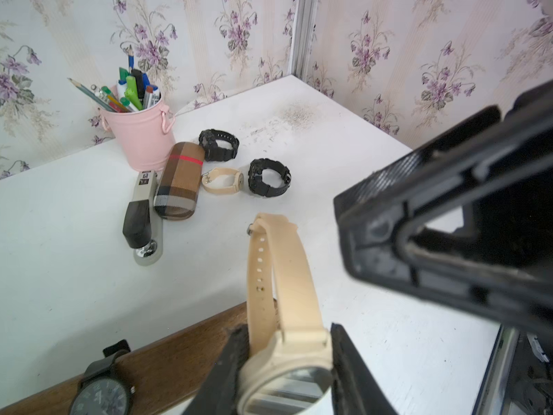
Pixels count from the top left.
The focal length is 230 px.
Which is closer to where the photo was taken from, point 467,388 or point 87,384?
Point 87,384.
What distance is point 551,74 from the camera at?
38.6 cm.
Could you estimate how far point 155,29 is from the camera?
47.7 cm.
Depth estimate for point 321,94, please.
67.4 cm.
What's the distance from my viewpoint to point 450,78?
49.8 cm.
